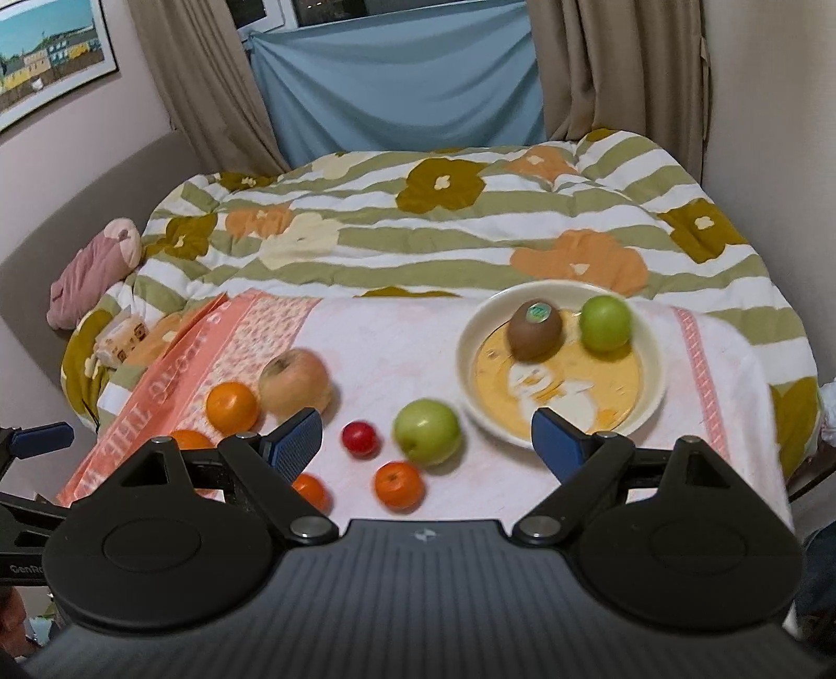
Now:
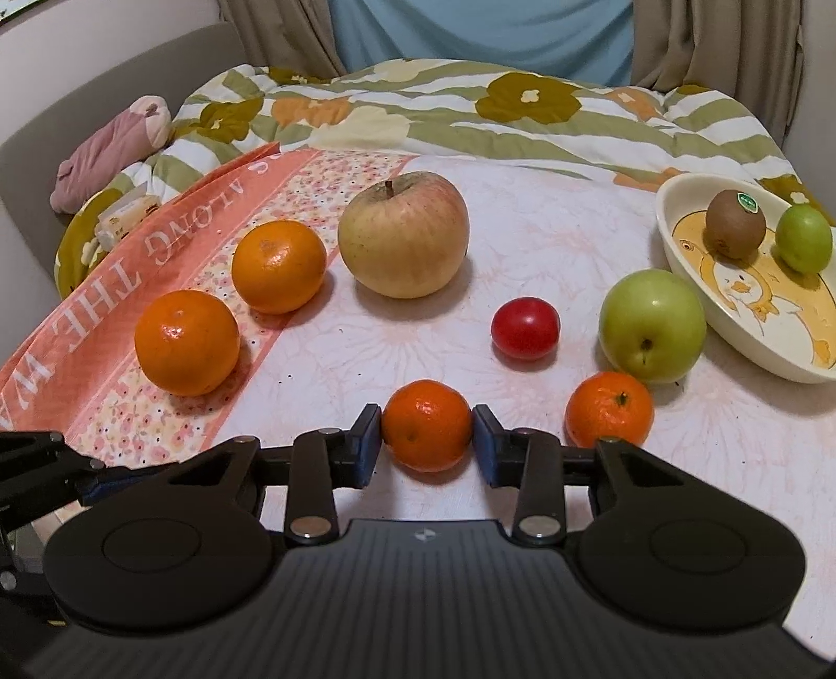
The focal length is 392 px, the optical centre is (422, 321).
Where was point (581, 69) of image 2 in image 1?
[500, 131]
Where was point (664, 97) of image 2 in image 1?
[576, 146]
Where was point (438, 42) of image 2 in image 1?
[369, 128]
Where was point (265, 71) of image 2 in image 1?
[217, 178]
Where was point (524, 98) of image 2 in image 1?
[437, 185]
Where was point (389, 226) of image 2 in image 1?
[279, 390]
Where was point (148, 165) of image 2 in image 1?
[128, 285]
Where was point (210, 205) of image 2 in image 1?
[186, 354]
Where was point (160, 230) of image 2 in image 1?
[156, 380]
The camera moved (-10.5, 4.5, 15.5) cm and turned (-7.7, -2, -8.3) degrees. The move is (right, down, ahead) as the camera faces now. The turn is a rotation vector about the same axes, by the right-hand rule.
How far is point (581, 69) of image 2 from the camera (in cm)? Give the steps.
Match in image 1: (500, 131)
Lens distortion: too large to triangulate
Estimated depth: about 113.5 cm
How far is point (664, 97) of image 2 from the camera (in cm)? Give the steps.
Match in image 1: (576, 146)
Lens distortion: too large to triangulate
Estimated depth: about 90.1 cm
